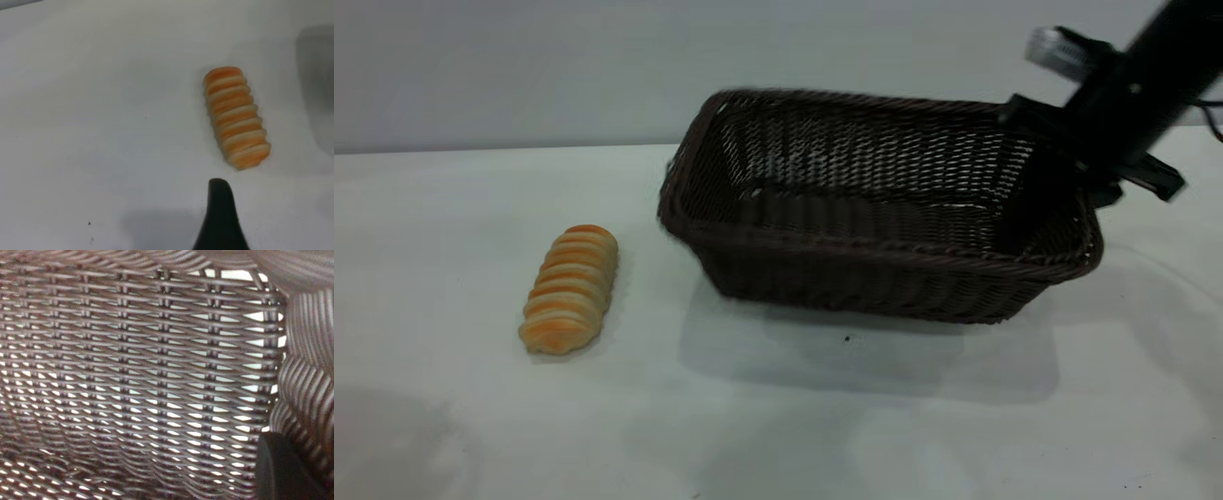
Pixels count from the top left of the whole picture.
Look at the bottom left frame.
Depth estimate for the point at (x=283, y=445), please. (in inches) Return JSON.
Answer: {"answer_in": 4.4}
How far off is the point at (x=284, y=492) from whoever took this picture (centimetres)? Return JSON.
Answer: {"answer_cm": 8.6}
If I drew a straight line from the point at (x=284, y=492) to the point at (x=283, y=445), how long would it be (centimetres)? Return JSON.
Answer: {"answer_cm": 2.8}
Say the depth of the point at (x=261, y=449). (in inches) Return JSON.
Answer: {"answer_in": 4.5}
